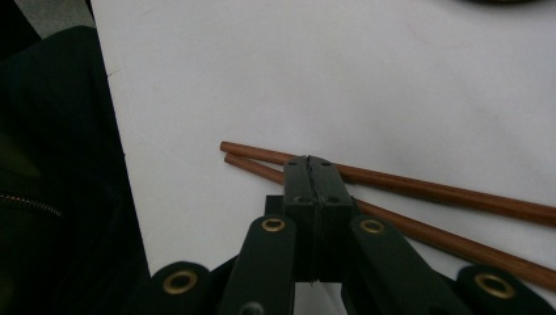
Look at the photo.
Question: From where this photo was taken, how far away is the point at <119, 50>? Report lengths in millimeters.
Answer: The camera is 157 mm from the point at <119, 50>.

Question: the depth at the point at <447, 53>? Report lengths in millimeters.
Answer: It's about 128 mm away.

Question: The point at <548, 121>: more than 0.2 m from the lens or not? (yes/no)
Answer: no

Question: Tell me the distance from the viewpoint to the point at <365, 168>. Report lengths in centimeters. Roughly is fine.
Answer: 11 cm, roughly.

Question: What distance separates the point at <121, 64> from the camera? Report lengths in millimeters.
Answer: Depth: 152 mm.

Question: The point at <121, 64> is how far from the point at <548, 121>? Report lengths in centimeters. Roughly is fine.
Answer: That's roughly 20 cm.

